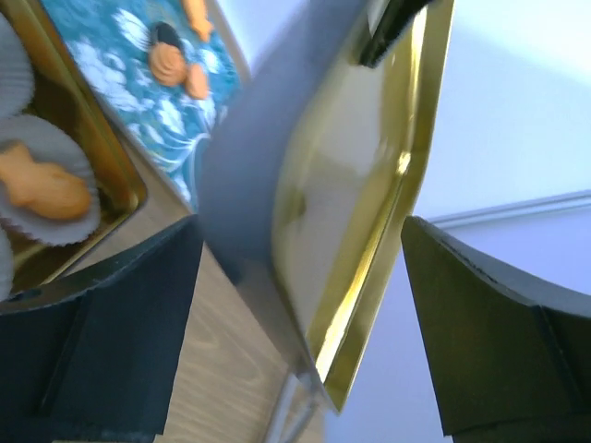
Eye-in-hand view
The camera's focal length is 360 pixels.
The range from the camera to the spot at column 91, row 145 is 24.0 cm.
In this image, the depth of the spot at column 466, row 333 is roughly 9.7 cm.
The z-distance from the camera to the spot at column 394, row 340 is 79.4 cm.
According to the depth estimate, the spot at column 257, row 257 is 9.4 cm from the camera.
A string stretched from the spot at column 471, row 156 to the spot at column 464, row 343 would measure 69.8 cm.
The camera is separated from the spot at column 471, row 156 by 71.0 cm.
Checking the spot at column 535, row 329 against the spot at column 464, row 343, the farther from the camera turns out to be the spot at column 464, row 343.
